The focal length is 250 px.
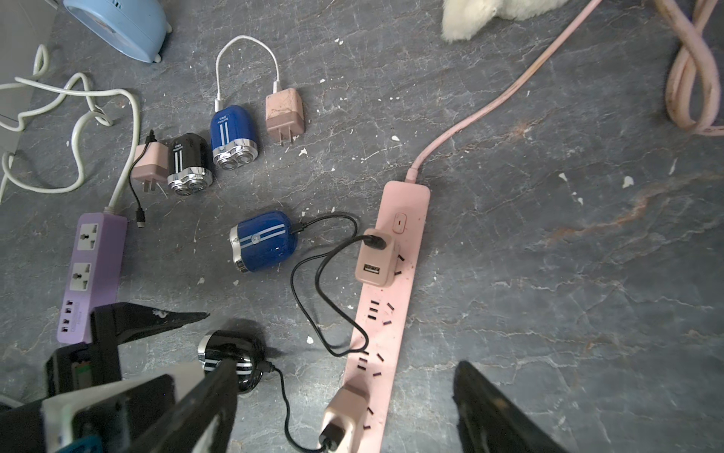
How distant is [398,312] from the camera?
0.227m

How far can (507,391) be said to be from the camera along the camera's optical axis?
22.1cm

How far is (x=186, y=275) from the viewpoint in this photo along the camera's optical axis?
32.9 cm

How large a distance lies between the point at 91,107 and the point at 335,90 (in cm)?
42.9

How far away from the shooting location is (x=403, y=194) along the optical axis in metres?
0.244

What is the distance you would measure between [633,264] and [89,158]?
71.0 centimetres

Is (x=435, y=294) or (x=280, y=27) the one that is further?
(x=280, y=27)

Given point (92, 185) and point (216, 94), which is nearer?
point (216, 94)

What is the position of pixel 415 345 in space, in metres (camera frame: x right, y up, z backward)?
(0.065, -0.107, -0.245)

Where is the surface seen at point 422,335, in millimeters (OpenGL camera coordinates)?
(72, -98, -245)

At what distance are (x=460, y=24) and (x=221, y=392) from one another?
316 mm

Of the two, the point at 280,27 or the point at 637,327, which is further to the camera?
the point at 280,27

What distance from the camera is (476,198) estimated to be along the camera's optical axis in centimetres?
25.3

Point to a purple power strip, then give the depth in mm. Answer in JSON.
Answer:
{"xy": [91, 270], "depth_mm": 331}

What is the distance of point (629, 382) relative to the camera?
203 millimetres

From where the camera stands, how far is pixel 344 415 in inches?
7.49

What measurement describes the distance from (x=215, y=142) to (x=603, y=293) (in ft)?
1.373

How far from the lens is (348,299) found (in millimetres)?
270
